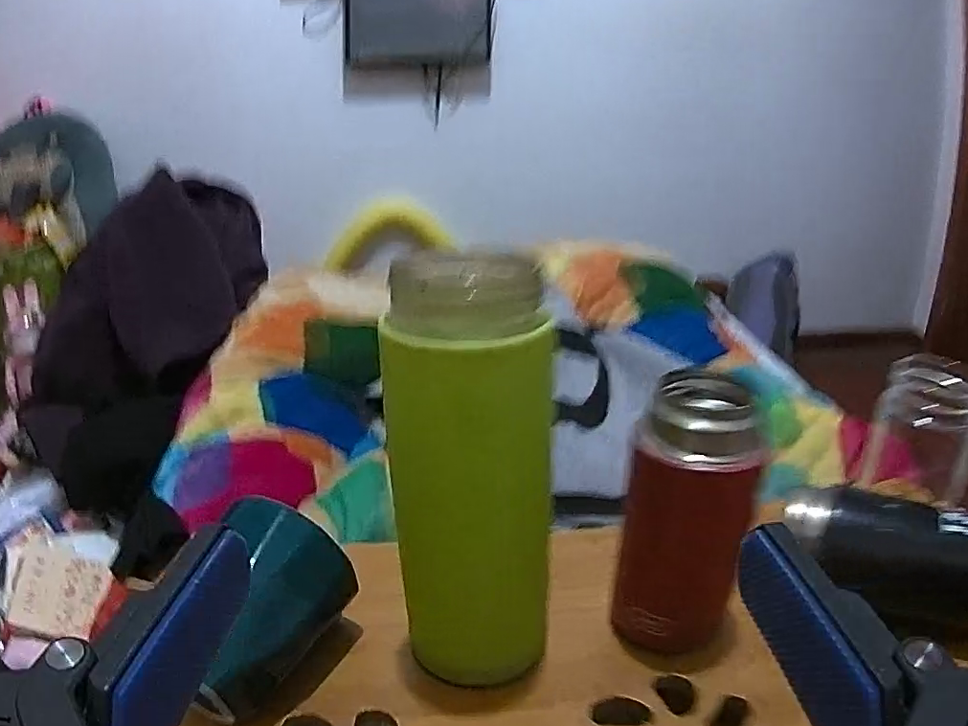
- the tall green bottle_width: 58 millimetres.
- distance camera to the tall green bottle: 184 millimetres.
